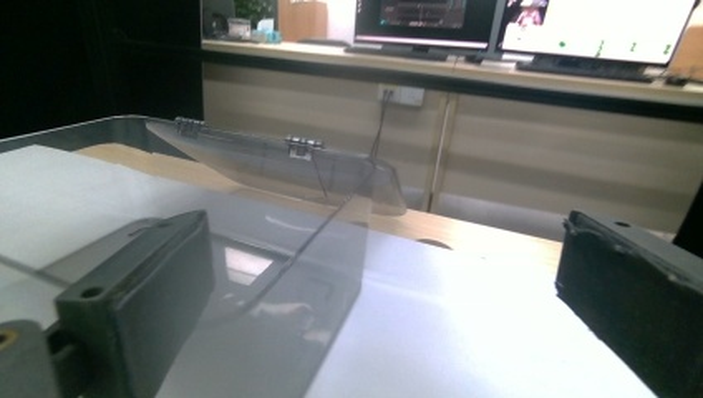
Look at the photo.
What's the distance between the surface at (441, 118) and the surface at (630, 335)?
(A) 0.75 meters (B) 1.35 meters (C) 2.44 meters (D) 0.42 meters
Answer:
(B) 1.35 meters
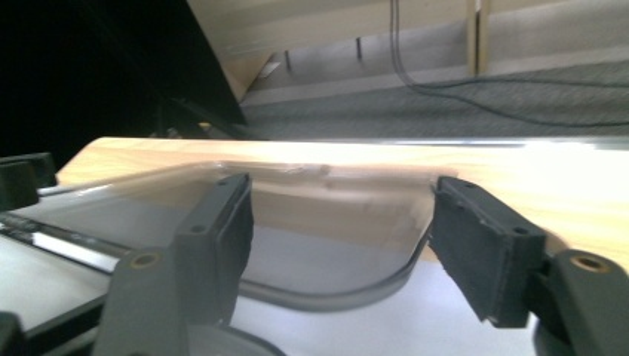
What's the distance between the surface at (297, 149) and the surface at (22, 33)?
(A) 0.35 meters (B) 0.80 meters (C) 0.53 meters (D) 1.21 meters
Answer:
(D) 1.21 meters
